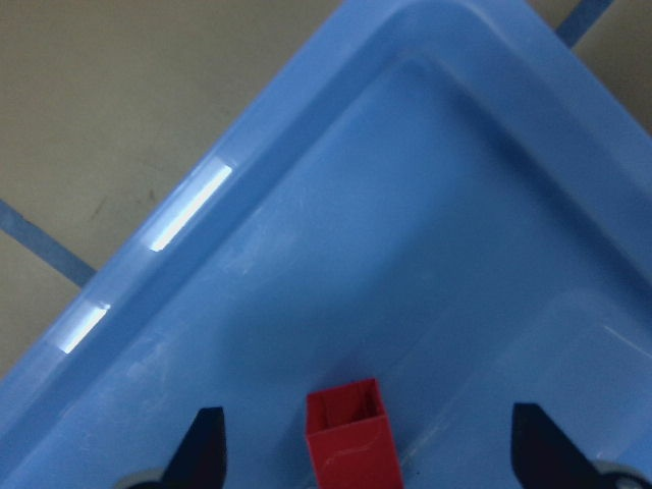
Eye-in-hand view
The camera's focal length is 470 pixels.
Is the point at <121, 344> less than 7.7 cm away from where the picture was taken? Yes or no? no
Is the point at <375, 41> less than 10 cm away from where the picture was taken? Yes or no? no
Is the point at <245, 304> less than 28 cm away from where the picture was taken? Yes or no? yes
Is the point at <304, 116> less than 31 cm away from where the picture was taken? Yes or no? yes
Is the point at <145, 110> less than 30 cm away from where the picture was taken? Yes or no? yes
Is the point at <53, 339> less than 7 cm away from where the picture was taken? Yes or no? no
